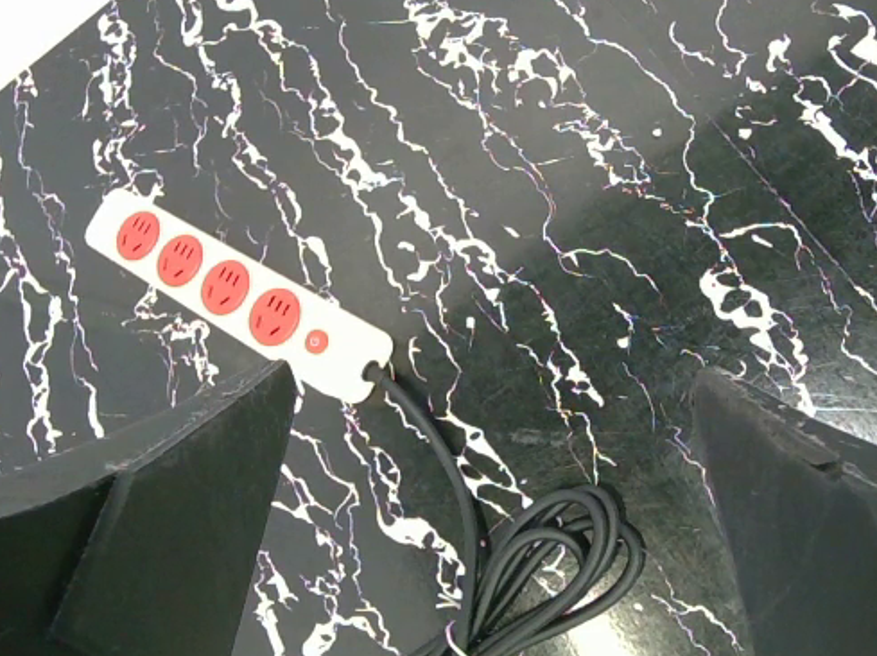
> Determine the physical width of the white power strip.
[A] 25.7 centimetres
[B] 14.5 centimetres
[C] 4.6 centimetres
[D] 8.2 centimetres
C
